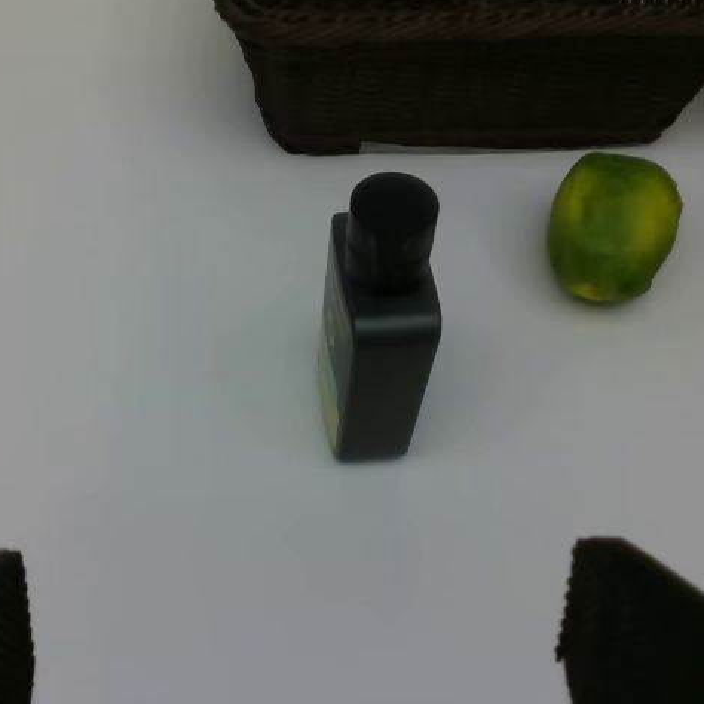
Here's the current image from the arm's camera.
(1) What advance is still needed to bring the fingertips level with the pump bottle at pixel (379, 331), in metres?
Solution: The pump bottle at pixel (379, 331): 0.208m.
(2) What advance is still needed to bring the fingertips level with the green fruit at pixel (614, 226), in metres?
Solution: The green fruit at pixel (614, 226): 0.320m.
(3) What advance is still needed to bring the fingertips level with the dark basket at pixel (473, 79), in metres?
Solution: The dark basket at pixel (473, 79): 0.395m.
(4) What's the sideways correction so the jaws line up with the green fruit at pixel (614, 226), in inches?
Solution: 6.4in to the right, more or less.
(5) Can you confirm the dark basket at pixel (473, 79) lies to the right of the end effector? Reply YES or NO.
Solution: YES
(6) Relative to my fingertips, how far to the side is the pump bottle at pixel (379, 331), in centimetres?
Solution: For the pump bottle at pixel (379, 331): 3.8cm to the right.
